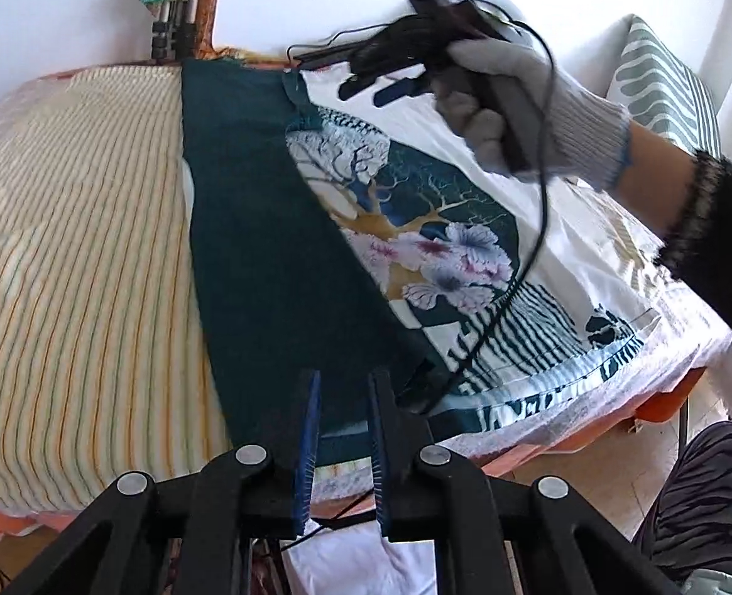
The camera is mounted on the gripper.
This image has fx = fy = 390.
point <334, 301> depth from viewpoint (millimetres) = 213
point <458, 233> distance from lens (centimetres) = 29.7
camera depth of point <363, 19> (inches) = 21.5
